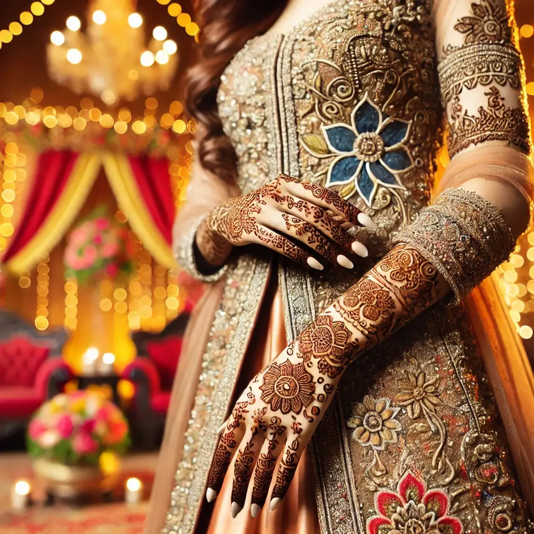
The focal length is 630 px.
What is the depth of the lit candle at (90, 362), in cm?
491.0
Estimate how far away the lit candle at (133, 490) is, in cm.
334.4
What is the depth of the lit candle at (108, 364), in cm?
496.5
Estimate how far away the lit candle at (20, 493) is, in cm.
330.9
